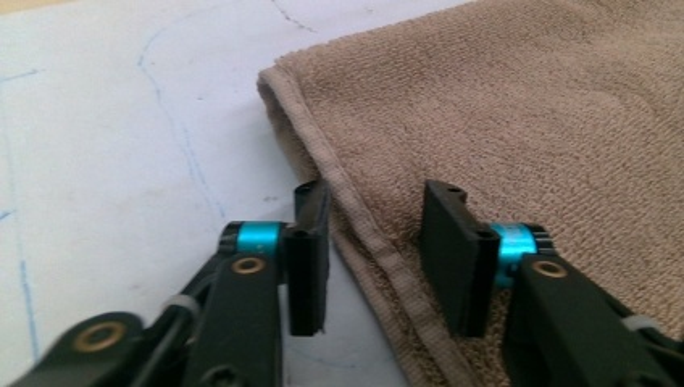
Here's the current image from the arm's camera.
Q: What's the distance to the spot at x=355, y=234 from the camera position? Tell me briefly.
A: Its depth is about 10.5 cm.
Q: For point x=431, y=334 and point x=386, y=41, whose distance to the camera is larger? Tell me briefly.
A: I think point x=386, y=41.
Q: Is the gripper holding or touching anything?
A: Its open jaws are at the edge of a brown towel, but they don't have it gripped.
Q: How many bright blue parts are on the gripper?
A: There are two, one on each side.
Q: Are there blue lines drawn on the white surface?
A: Yes, several faint ones.
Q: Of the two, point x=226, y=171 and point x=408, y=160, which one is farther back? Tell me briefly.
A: Point x=226, y=171 is the more distant one.
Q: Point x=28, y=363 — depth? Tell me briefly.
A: Point x=28, y=363 sits about 8.8 cm away.
